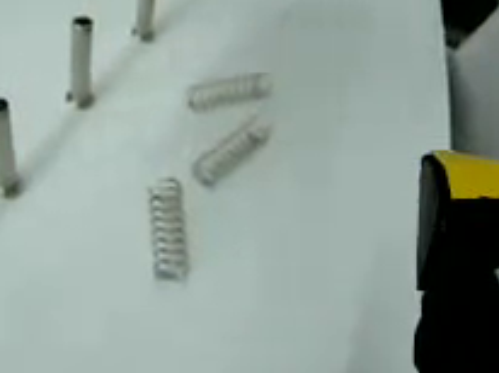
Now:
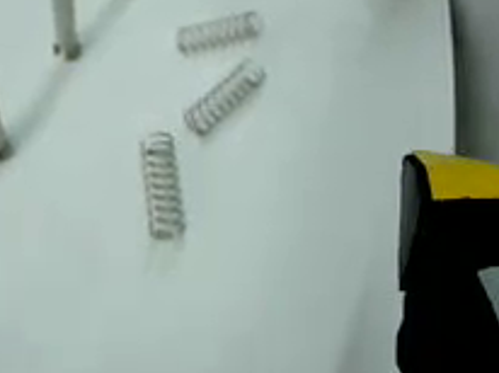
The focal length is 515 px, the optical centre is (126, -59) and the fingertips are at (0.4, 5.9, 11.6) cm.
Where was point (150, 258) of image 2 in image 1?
[154, 296]
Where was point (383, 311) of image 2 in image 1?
[391, 331]
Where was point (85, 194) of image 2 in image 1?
[93, 233]
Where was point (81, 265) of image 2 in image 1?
[85, 299]
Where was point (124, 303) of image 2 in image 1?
[127, 337]
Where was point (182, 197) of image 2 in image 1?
[188, 241]
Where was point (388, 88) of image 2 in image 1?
[387, 147]
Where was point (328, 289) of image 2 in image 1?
[328, 328]
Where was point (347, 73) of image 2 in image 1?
[349, 134]
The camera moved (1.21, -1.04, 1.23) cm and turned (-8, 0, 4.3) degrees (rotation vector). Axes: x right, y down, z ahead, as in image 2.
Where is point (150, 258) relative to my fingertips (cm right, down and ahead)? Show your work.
Same point in image 1: (154, 296)
Lens distortion: too large to triangulate
Depth ≈ 18.7 cm
Right of the camera ≈ 1.0 cm
Down from the camera ≈ 13.3 cm
Offset = (right, down, depth) − fingertips = (1.0, 13.3, 18.7) − (0.4, 5.9, 11.6) = (0.6, 7.4, 7.1) cm
Between the fingers? no
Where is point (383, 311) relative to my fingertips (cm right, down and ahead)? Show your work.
Same point in image 1: (391, 331)
Lens distortion: too large to triangulate
Depth ≈ 15.5 cm
Right of the camera ≈ 10.9 cm
Down from the camera ≈ 15.7 cm
Offset = (right, down, depth) − fingertips = (10.9, 15.7, 15.5) − (0.4, 5.9, 11.6) = (10.5, 9.8, 3.9) cm
Between the fingers? no
